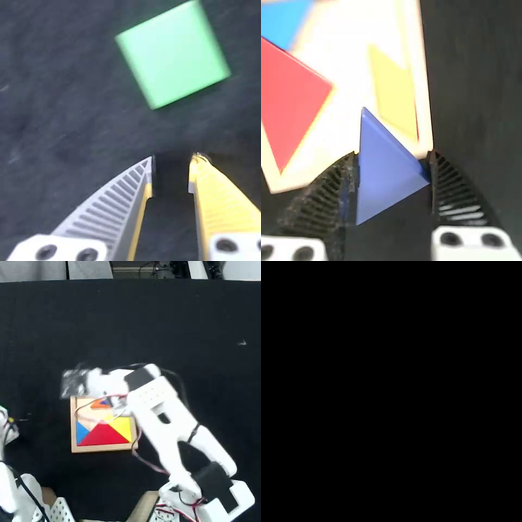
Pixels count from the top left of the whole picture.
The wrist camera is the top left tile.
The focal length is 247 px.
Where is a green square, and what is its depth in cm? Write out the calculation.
Pixel: (173, 53)
Opposite edges: (129, 67), (212, 30)
Apparent size = sqrt((212 - 129)^2 + (67 - 30)^2) = 91 px
True size ≈ 4.2 cm
Distance = focal length * true size / apparent size = 247 * 4.2 / 91 = 11.4 cm
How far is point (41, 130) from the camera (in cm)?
12.1
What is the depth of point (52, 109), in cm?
11.9
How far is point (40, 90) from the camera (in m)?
0.117
